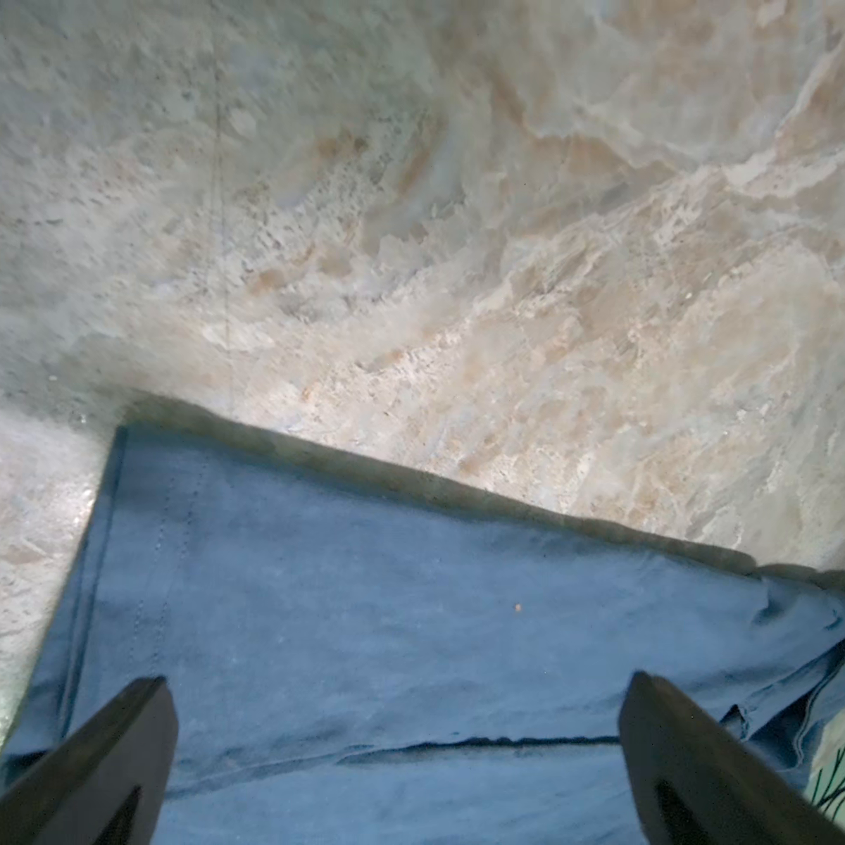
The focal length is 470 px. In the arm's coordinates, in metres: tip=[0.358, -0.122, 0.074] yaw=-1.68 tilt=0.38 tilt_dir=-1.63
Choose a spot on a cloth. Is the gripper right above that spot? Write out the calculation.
Cloth: pixel (354, 626)
Where the gripper would land: (325, 521)
Offset right in the picture ~ 0.008 m
Offset up in the picture ~ -0.046 m
Picture right, in the arm's axes = (cos(yaw), sin(yaw)) = (cos(-1.68), sin(-1.68)) = (-0.109, -0.994)
Picture up, in the arm's axes = (-sin(yaw), cos(yaw)) = (0.994, -0.109)
Move = offset right * picture right + offset up * picture up = 0.008 * (-0.109, -0.994) + (-0.046) * (0.994, -0.109) = (-0.047, -0.003) m
New position = tip + move = (0.358, -0.122) + (-0.047, -0.003) = (0.311, -0.125) m
Length of the move = sqrt((-0.047)**2 + (-0.003)**2) = 0.047 m
Lined up (within 0.02 m)? 0.047 >= 0.02, so no
